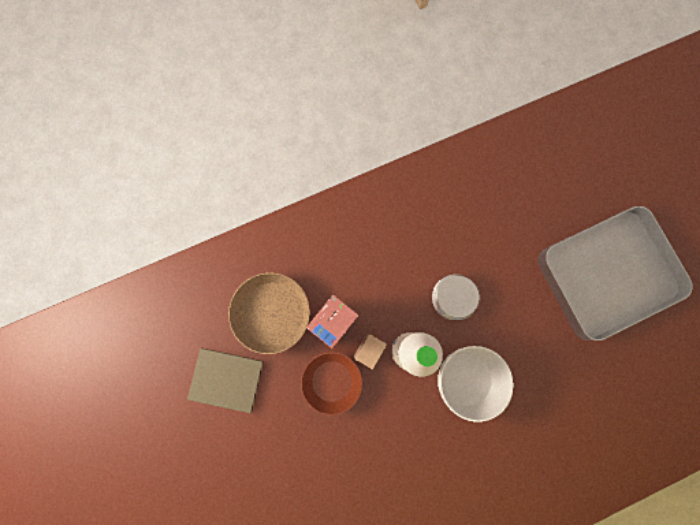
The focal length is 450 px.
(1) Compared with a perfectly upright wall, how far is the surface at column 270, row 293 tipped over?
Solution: 90 deg
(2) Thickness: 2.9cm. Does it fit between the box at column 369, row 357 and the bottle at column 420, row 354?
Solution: nope
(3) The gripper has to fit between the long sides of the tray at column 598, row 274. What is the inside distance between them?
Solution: 18.8cm
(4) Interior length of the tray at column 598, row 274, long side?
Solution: 22.5cm
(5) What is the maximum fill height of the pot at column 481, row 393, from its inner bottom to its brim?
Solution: 6.7cm
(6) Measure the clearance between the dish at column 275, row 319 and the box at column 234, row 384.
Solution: 2.2cm
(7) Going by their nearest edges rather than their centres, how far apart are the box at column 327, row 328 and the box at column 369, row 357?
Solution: 3.4cm
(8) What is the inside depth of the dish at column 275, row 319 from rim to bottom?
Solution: 3.8cm
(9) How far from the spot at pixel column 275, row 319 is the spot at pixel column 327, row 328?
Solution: 19.7cm
